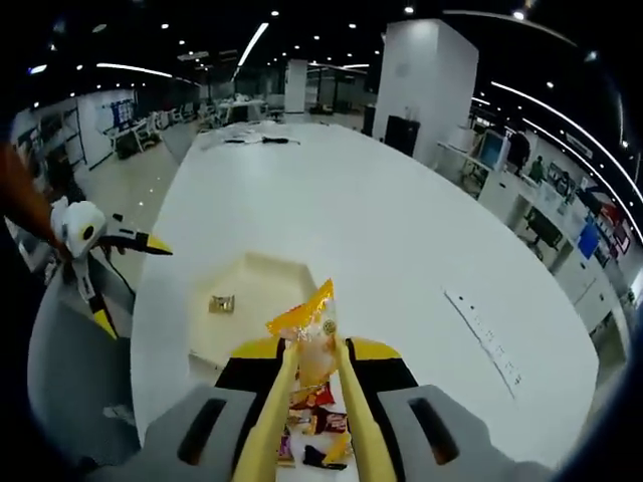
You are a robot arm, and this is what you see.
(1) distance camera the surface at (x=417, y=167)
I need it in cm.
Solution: 95.1 centimeters
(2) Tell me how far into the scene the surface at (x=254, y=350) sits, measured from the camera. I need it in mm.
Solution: 85 millimeters
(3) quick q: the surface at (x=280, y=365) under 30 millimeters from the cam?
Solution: no
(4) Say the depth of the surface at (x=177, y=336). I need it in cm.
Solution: 25.2 centimeters
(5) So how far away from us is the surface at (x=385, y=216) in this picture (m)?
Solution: 0.548 meters
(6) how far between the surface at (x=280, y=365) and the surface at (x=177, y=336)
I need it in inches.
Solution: 11.1 inches
